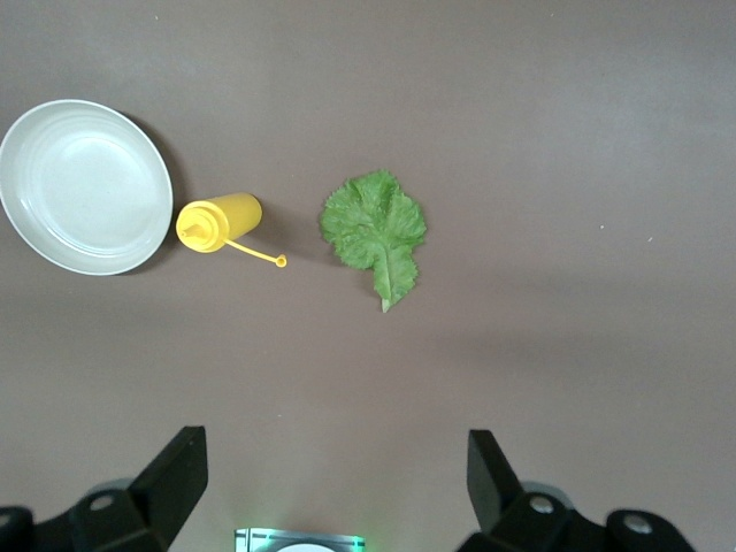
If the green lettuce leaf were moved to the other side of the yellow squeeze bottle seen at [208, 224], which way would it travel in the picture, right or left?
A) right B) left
B
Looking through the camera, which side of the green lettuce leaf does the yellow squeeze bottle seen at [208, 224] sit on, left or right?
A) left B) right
A
